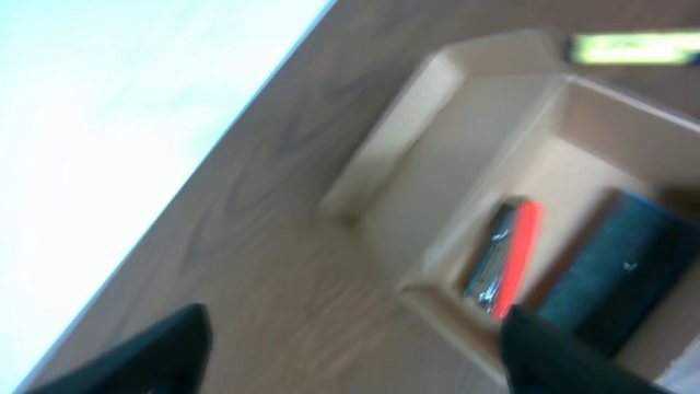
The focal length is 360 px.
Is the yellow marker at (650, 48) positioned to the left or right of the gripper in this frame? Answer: I'm going with right.
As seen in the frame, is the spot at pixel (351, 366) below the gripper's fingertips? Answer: Yes.
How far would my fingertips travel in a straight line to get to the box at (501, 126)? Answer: The box at (501, 126) is 217 millimetres away.
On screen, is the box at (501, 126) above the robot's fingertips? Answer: Yes.
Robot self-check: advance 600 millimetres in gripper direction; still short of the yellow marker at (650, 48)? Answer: no
